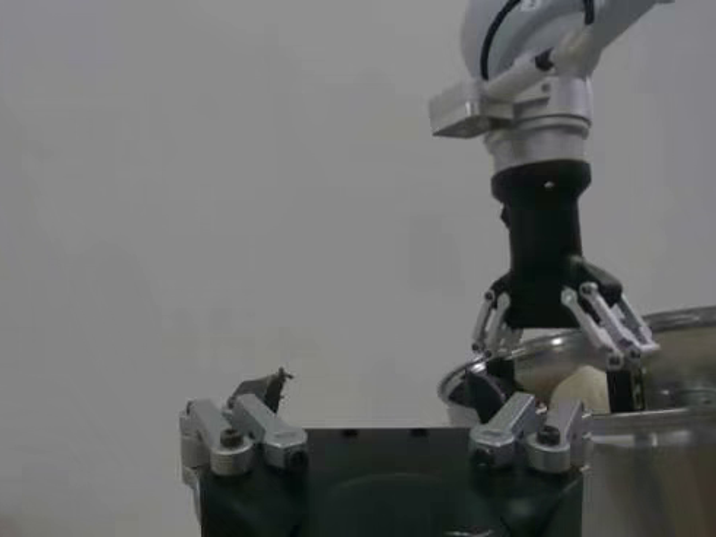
distance camera the spot at pixel 161,80
639 mm
distance camera the spot at pixel 486,67
339 mm
distance camera the spot at pixel 670,218
687 mm
distance camera the spot at pixel 623,54
691 mm
distance camera the spot at pixel 547,162
333 mm
distance camera the spot at pixel 57,62
628 mm
